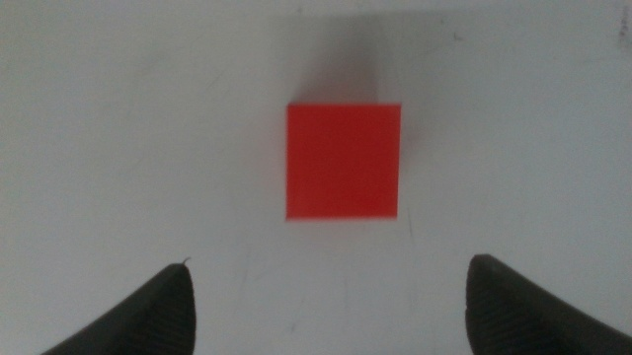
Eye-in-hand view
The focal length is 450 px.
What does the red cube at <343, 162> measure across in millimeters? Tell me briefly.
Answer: My estimate is 48 millimeters.
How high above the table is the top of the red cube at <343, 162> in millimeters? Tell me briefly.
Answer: Its top is 45 millimeters up.
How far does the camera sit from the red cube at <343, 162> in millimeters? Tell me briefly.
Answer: 191 millimeters from the camera.
